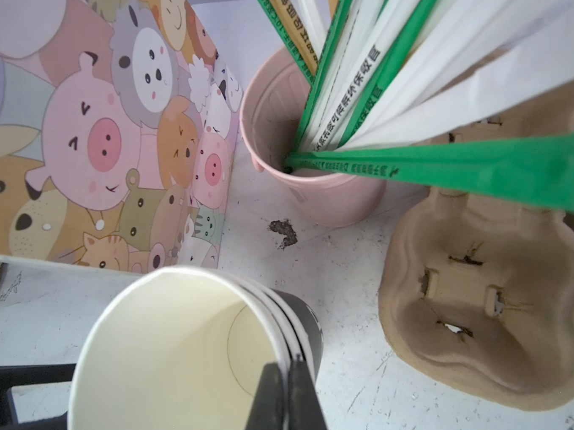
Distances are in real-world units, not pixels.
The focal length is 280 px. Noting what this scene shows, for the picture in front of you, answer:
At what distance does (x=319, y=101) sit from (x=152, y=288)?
148mm

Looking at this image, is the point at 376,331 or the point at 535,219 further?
the point at 376,331

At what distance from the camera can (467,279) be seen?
0.21 meters

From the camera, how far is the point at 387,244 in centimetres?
24.7

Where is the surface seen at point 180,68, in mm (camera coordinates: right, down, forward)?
(-78, -100, 206)

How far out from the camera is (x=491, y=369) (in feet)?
0.53

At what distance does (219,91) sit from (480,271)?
257mm

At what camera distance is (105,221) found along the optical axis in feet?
0.51

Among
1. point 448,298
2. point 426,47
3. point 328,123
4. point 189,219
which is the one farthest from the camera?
point 189,219

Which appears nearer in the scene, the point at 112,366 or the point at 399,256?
the point at 112,366

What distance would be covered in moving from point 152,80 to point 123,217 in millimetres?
83

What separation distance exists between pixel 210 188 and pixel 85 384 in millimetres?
173

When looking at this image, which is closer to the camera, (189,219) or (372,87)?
(372,87)

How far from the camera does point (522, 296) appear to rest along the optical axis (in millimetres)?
180

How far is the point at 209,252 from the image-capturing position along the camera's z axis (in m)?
0.27

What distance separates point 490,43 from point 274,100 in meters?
0.14

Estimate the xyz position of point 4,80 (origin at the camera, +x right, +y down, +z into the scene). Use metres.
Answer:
(-0.102, -0.045, 0.100)

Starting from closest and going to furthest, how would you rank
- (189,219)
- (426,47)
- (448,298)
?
(426,47) < (448,298) < (189,219)

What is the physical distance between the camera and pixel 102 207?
152 mm

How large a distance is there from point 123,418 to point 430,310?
0.19 m

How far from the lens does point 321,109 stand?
0.19 m

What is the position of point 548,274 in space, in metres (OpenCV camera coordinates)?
(0.152, 0.033, 0.168)

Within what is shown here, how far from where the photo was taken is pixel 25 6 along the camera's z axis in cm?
10.5
